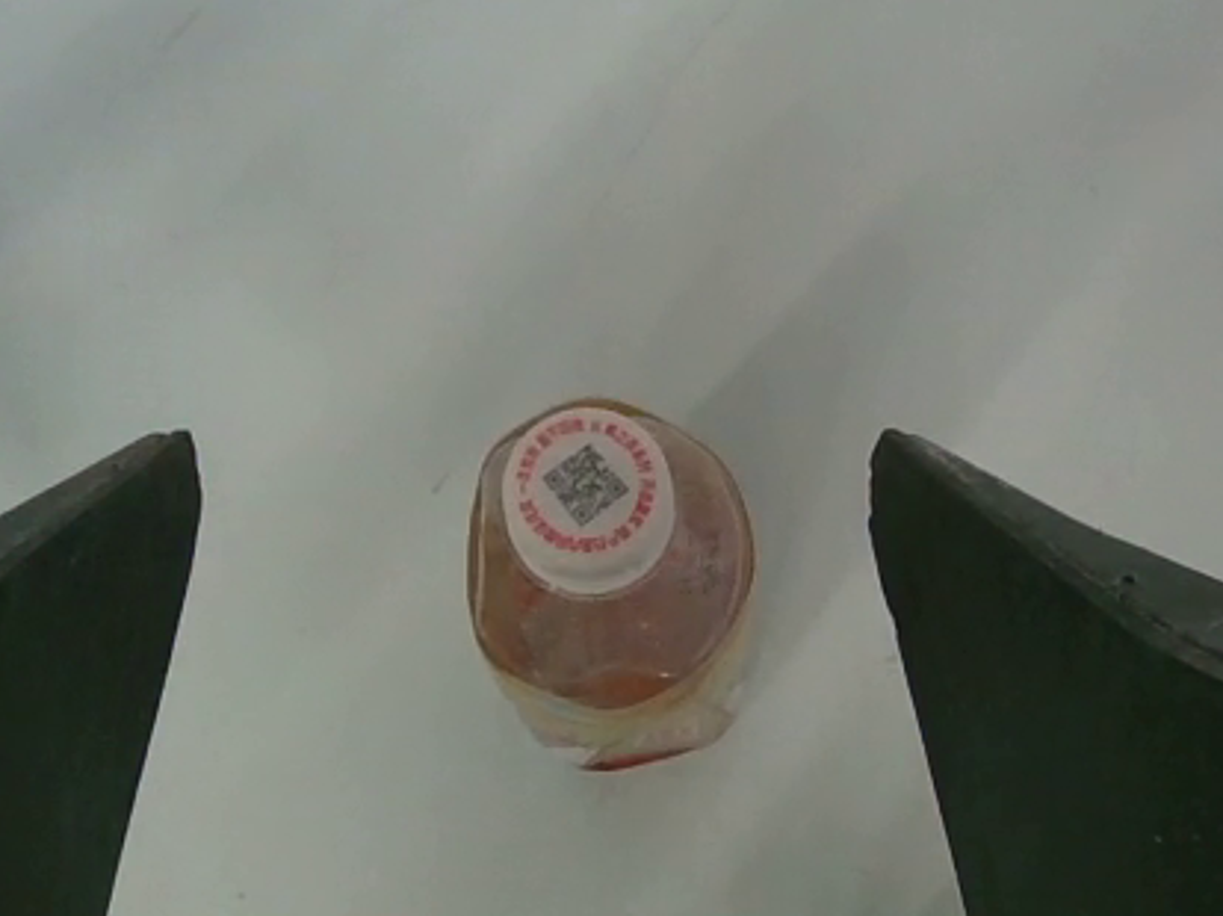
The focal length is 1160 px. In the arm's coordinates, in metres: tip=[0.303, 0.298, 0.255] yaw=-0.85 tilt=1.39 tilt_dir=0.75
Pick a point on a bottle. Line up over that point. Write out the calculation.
Bottle: at (607, 545)
Going straight down, the gripper lands at: (578, 584)
Error right in the image ≈ 0.005 m
Error up in the image ≈ 0.005 m
Image right, in the arm's axes = (cos(yaw), sin(yaw)) = (cos(-0.85), sin(-0.85)) = (0.660, -0.751)
Image up, in the arm's axes = (-sin(yaw), cos(yaw)) = (0.751, 0.660)
Move = error right * image right + error up * image up = 0.005 * (0.660, -0.751) + 0.005 * (0.751, 0.660) = (0.007, 0.000) m
Goal = tip + move = (0.303, 0.298) + (0.007, 0.000) = (0.310, 0.298) m
Distance to move = sqrt(0.007^2 + 0.000^2) = 0.007 m
Lined up already (within 0.02 m)? 0.007 < 0.02, so yes
